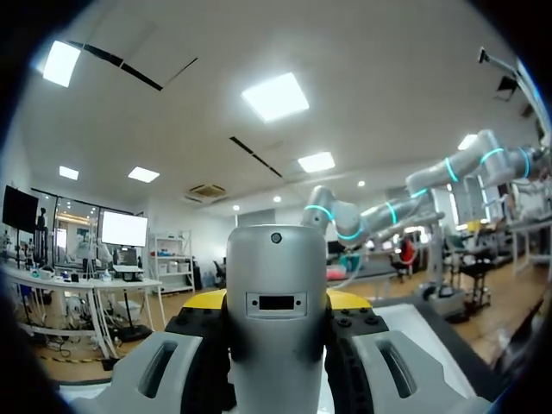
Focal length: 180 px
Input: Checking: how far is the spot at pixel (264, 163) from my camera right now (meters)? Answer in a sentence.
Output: The camera sees the spot at pixel (264, 163) at a depth of 3.32 metres.
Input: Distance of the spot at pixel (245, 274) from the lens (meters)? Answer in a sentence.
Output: The image puts the spot at pixel (245, 274) at a depth of 0.08 metres.
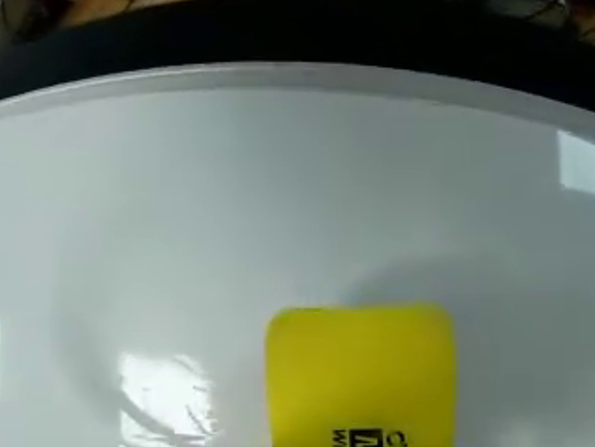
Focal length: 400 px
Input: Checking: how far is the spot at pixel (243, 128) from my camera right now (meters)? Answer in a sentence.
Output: The camera sees the spot at pixel (243, 128) at a depth of 0.18 metres.
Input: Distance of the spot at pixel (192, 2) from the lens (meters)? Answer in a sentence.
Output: The image puts the spot at pixel (192, 2) at a depth of 0.22 metres.
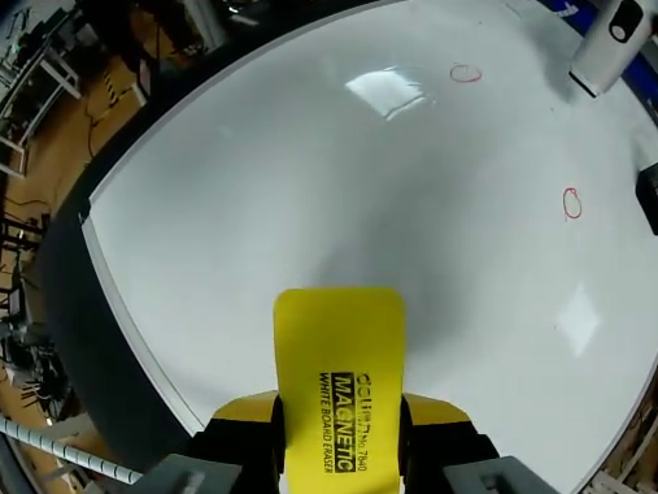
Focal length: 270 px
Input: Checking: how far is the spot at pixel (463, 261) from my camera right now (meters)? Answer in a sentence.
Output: The camera sees the spot at pixel (463, 261) at a depth of 0.17 metres.
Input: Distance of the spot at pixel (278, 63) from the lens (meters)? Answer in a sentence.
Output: The image puts the spot at pixel (278, 63) at a depth of 0.22 metres.
